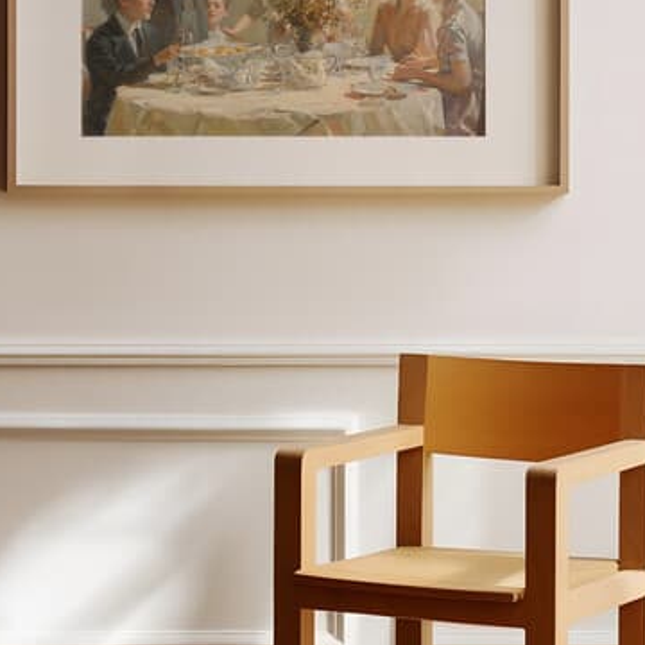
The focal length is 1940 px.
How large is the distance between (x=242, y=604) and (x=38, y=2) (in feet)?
3.92

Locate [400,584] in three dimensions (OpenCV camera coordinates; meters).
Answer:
(0.12, 0.42, 3.11)

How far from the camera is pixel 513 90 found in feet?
11.9

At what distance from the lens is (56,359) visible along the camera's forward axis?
363cm

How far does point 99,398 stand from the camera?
3653 millimetres

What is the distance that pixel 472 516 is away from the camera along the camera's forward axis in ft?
12.1

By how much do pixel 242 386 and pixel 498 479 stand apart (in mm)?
517

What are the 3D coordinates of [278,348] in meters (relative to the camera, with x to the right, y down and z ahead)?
(-0.08, 0.05, 3.64)

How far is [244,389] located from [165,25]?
0.70 meters

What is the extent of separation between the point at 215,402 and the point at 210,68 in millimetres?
628

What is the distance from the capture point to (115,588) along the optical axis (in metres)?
3.66

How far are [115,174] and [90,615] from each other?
0.83m

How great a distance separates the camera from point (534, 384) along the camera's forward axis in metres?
3.50

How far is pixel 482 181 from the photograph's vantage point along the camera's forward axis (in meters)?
3.64

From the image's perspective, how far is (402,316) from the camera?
366cm

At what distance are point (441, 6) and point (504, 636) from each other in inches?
47.0

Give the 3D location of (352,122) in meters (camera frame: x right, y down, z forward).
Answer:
(0.06, -0.38, 3.64)

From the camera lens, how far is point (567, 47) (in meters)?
3.62
